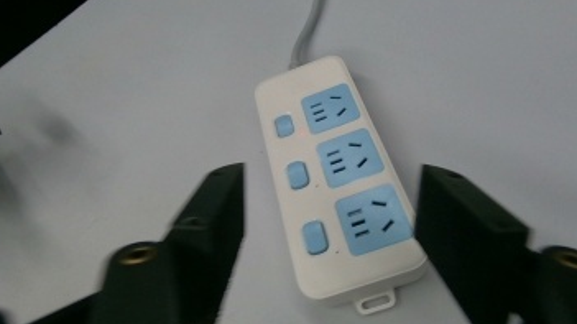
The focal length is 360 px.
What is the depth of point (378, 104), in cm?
26.6
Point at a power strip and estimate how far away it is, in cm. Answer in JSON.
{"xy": [347, 214], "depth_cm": 19.8}
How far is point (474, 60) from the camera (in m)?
0.260
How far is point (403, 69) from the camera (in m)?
0.276
